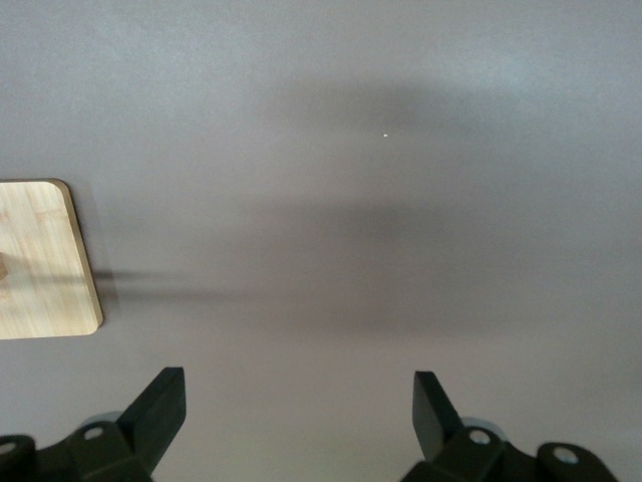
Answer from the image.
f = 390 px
wooden board position in the image ... [41, 258]
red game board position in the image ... Not visible.
extra depth of the surface at [291, 340] over the surface at [141, 167] ... 8.6 cm.
deeper object, the surface at [90, 178] vs the surface at [539, 365] ... The surface at [539, 365].
